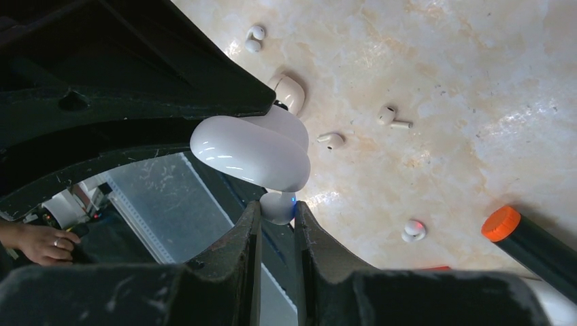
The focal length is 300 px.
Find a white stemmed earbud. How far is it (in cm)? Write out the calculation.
Pixel: (255, 33)
Endpoints: (250, 51), (259, 26)
Span in the image = √((259 − 250)² + (51 − 26)²) = 27 px
Actual span ≈ 2.7 cm
Distance = focal length × actual span ÷ span in the image = 300 × 2.7 ÷ 27 = 30.0 cm
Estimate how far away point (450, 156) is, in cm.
26.5
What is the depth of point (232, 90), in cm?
13.2
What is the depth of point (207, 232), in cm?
58.0
